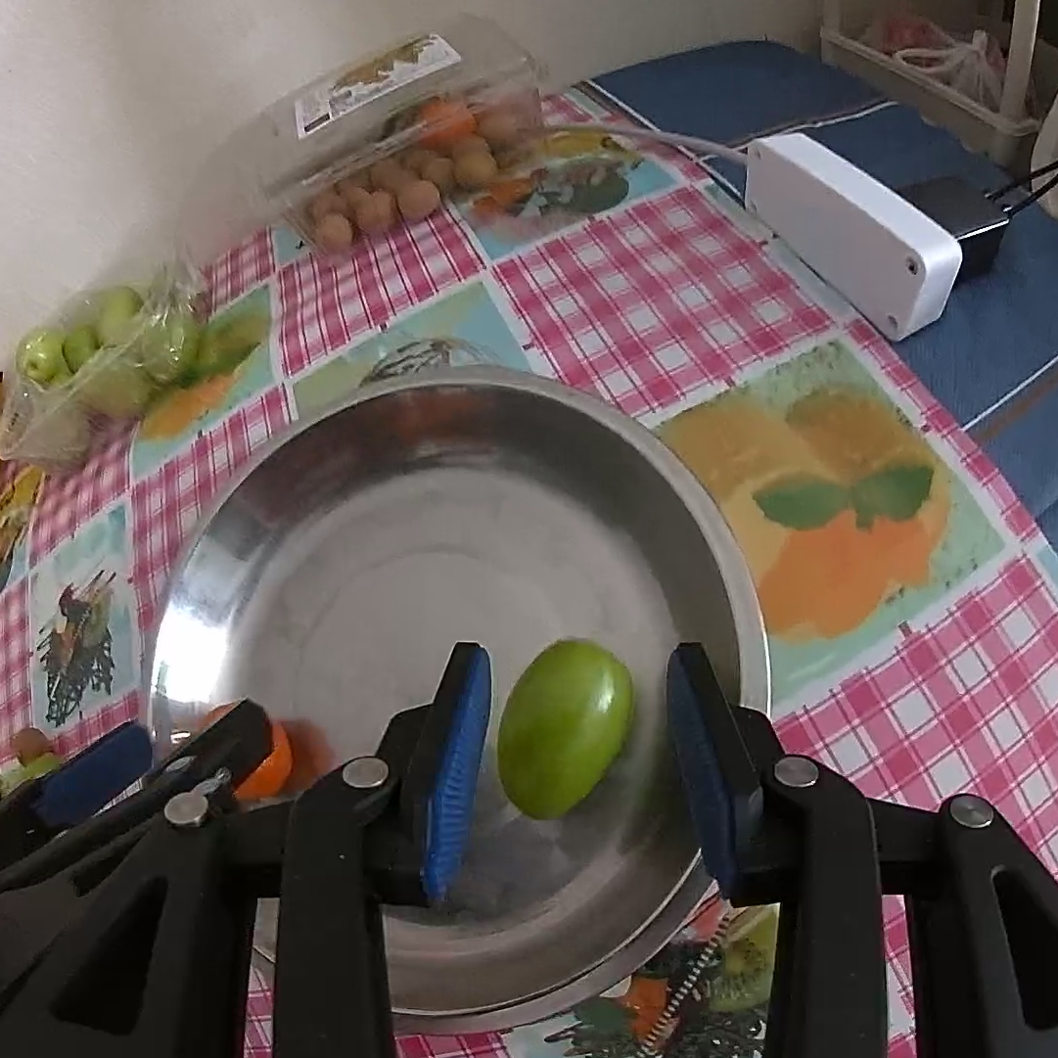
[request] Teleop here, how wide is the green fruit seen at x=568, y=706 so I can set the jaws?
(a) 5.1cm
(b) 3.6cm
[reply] b
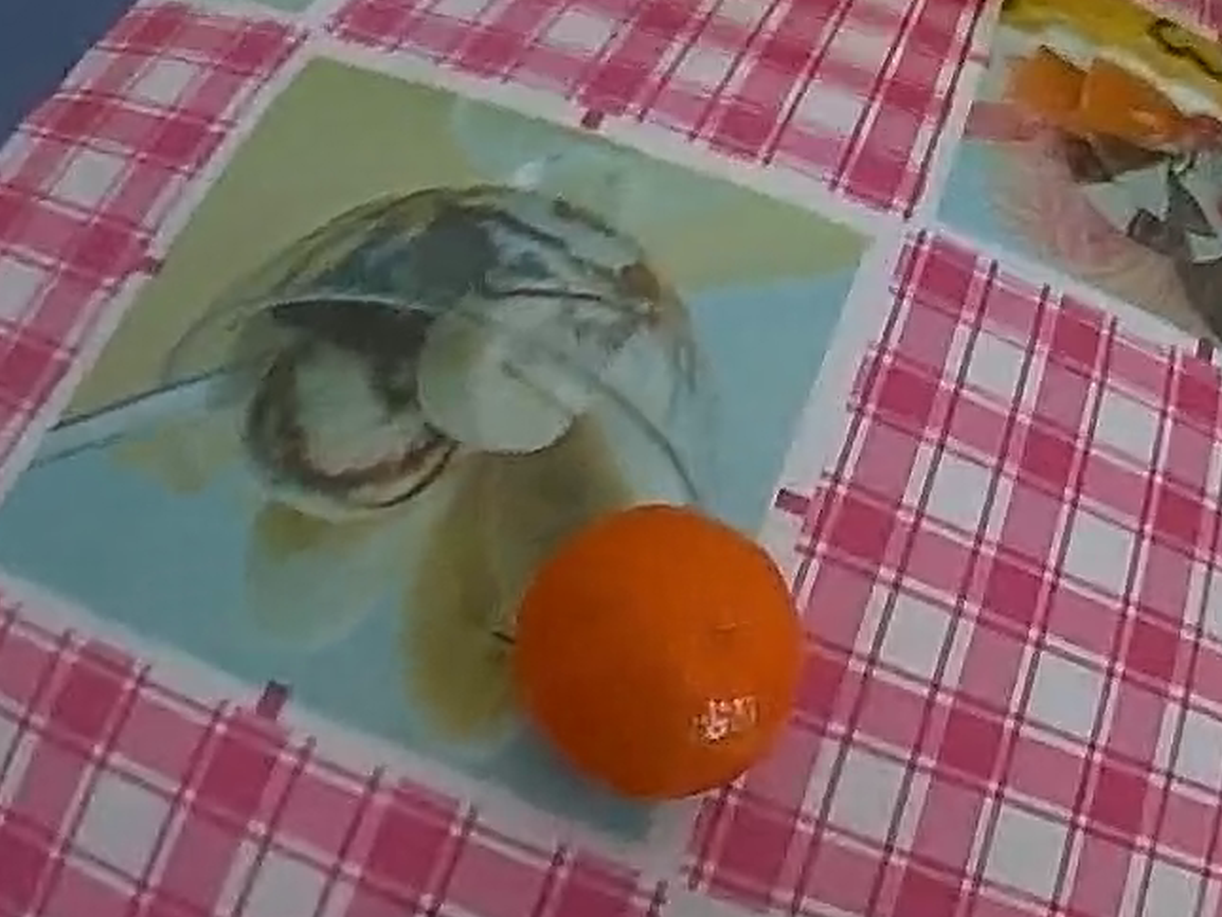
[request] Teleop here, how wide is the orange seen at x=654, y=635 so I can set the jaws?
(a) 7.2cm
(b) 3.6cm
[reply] b
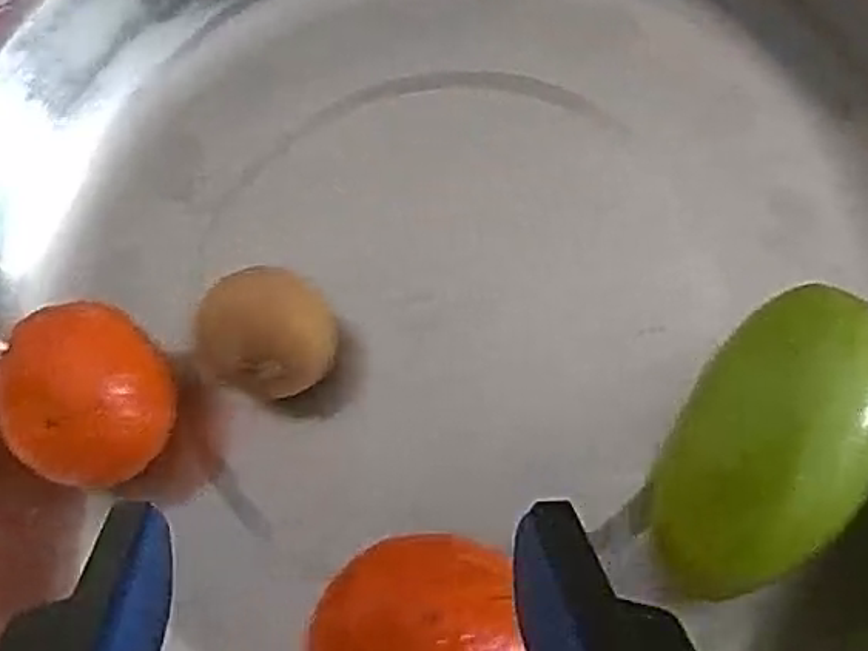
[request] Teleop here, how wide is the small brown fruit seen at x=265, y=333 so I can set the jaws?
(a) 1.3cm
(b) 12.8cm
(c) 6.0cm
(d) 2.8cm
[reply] d
